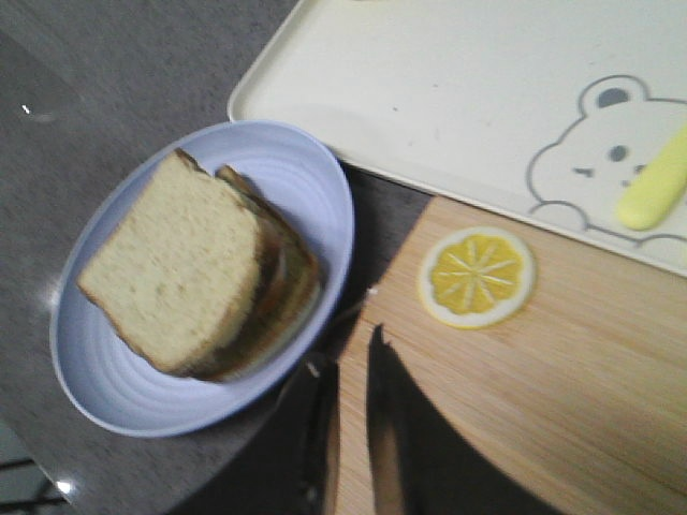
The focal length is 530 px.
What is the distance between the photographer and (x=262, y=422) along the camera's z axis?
8.4cm

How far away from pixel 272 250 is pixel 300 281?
0.030m

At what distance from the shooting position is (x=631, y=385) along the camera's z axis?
228mm

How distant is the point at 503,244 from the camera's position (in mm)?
275

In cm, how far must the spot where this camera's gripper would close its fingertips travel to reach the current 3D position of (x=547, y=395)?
15.6

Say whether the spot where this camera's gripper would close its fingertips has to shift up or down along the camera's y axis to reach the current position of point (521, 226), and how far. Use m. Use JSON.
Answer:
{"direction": "up", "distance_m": 0.041}

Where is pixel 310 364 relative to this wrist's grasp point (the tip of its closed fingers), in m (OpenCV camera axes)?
(-0.011, 0.001, 0.028)

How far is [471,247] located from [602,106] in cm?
11.8

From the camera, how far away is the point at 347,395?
10.84 inches

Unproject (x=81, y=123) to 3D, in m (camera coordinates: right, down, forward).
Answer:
(-0.257, -0.121, 0.530)

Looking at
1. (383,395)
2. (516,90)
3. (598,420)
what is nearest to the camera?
(383,395)

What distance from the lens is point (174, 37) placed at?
536mm

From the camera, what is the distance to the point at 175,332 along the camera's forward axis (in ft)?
0.941

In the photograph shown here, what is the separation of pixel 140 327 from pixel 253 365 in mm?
68

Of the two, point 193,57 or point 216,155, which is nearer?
point 216,155

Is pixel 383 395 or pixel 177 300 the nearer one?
pixel 383 395

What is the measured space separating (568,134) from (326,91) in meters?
0.181

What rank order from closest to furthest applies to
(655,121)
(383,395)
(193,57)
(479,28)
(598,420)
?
(383,395)
(598,420)
(655,121)
(479,28)
(193,57)

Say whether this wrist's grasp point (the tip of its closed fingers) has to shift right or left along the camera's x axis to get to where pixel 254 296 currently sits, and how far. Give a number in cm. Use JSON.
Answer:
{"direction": "left", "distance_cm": 4.8}

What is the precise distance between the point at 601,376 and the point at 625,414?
18 millimetres

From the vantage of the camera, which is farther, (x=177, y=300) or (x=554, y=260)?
(x=177, y=300)

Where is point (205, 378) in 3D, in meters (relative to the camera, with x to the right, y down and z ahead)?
(-0.076, 0.075, 0.300)

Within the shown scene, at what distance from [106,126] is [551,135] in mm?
402

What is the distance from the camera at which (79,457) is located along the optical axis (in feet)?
1.116

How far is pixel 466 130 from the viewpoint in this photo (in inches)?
13.34

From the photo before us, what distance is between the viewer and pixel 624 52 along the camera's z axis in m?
0.319

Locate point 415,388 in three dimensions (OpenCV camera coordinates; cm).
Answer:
(1.4, 2.7, 9.9)
